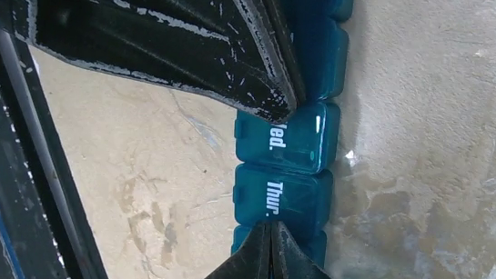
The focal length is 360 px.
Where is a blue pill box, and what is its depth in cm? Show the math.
Pixel: (299, 145)
Edge pixels: (236, 138), (337, 138)
Apparent span = 337 - 236 = 101 px
Real span: about 4.1 cm
Distance from the camera = focal length * real span / apparent span = 360 * 4.1 / 101 = 14.6 cm
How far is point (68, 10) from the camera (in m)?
0.097
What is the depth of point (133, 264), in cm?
23.6
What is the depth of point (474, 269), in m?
0.143
